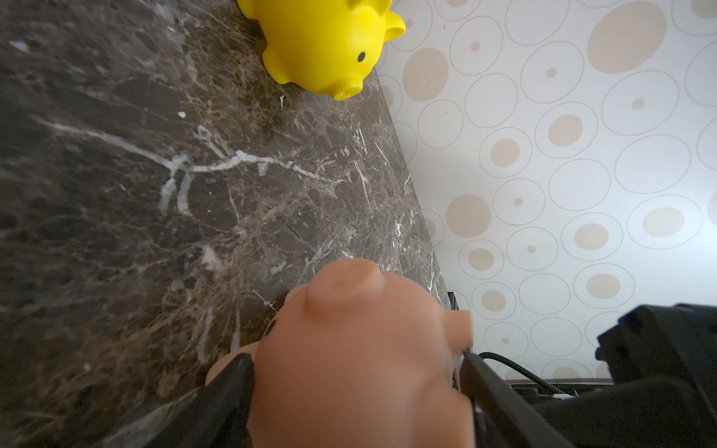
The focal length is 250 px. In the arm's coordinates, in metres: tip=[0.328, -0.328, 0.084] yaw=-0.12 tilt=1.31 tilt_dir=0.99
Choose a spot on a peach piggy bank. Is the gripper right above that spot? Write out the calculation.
Peach piggy bank: at (359, 347)
Where the gripper would land: (355, 365)
Gap right in the image ≈ -0.013 m
Gap up in the image ≈ 0.004 m
Image right, in the arm's axes = (cos(yaw), sin(yaw)) = (cos(-0.12), sin(-0.12)) = (0.993, -0.120)
Image up, in the arm's axes = (-sin(yaw), cos(yaw)) = (0.120, 0.993)
Move = gap right * image right + gap up * image up = -0.013 * (0.993, -0.120) + 0.004 * (0.120, 0.993) = (-0.012, 0.006) m
Target = tip + move = (0.328, -0.328) + (-0.012, 0.006) = (0.316, -0.322) m
Distance to move = sqrt((-0.012)^2 + 0.006^2) = 0.013 m
Lined up (within 0.02 m)? 0.013 < 0.02, so yes
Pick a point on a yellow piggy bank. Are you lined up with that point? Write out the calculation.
Yellow piggy bank: at (327, 38)
Where the gripper would land: (355, 365)
Gap right in the image ≈ -0.027 m
Gap up in the image ≈ 0.201 m
Image right, in the arm's axes = (cos(yaw), sin(yaw)) = (cos(-0.12), sin(-0.12)) = (0.993, -0.120)
Image up, in the arm's axes = (-sin(yaw), cos(yaw)) = (0.120, 0.993)
Move = gap right * image right + gap up * image up = -0.027 * (0.993, -0.120) + 0.201 * (0.120, 0.993) = (-0.003, 0.203) m
Target = tip + move = (0.328, -0.328) + (-0.003, 0.203) = (0.325, -0.125) m
Distance to move = sqrt((-0.003)^2 + 0.203^2) = 0.203 m
Lined up (within 0.02 m)? 0.203 >= 0.02, so no
